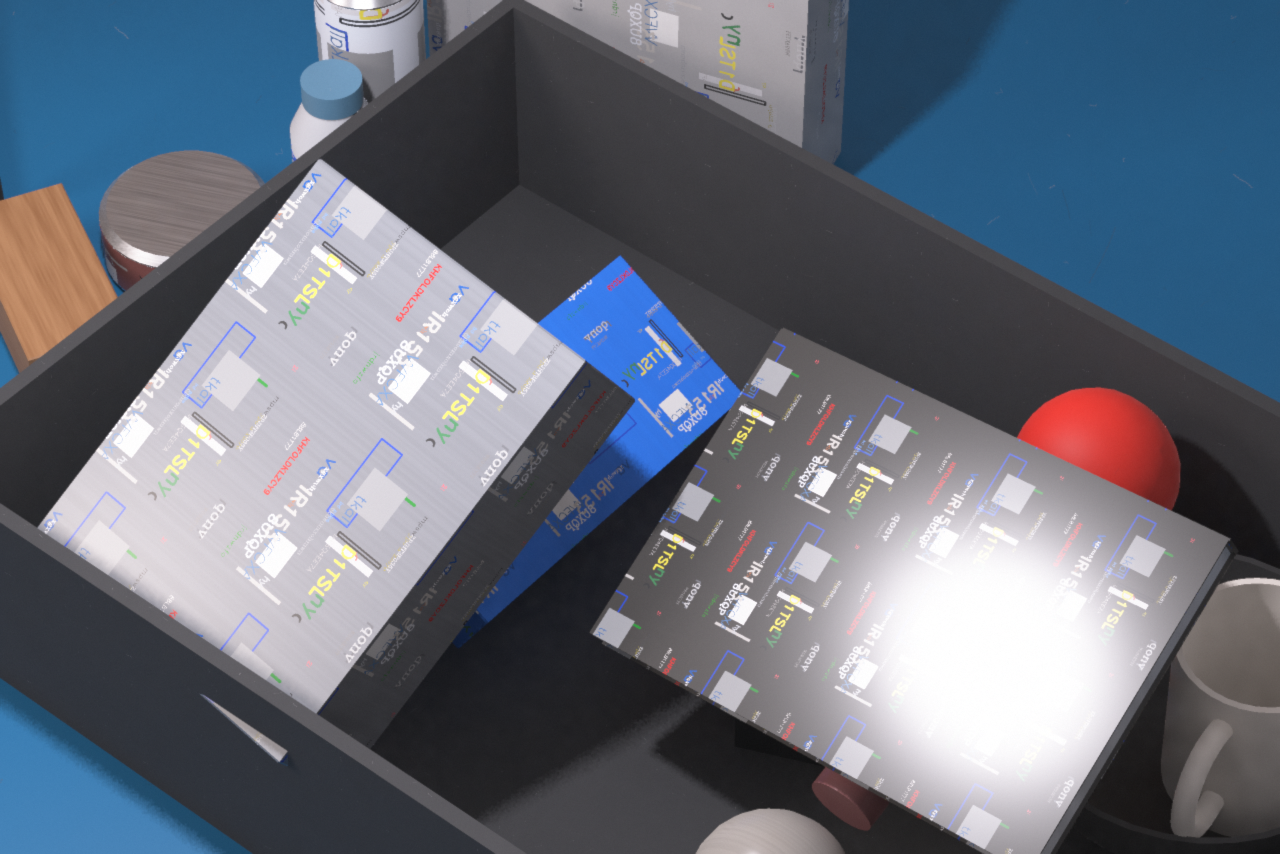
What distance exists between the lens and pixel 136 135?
188.6 centimetres

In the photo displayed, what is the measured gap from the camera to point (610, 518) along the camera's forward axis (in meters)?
1.699

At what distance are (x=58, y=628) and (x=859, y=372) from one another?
360 mm

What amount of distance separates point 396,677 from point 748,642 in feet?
0.484

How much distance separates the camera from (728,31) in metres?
1.769

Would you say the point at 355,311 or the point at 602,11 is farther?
the point at 602,11

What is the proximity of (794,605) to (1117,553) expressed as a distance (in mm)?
139

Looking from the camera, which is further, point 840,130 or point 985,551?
point 840,130

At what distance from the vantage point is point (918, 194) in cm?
185.5

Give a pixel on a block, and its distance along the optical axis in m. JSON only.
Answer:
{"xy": [46, 273], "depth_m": 1.764}

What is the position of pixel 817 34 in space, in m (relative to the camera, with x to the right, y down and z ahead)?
(0.086, -0.190, 1.767)

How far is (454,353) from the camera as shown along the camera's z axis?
4.957 ft

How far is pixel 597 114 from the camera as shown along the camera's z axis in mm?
1777

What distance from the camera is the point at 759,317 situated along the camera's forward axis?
178.8 cm

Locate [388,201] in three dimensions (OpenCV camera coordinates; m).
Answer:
(-0.122, -0.109, 1.763)

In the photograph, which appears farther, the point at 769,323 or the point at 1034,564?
the point at 769,323

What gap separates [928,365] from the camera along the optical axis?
1.722 metres

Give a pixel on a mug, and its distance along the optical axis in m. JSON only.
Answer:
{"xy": [1222, 733], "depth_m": 1.484}

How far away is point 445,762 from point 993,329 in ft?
1.057
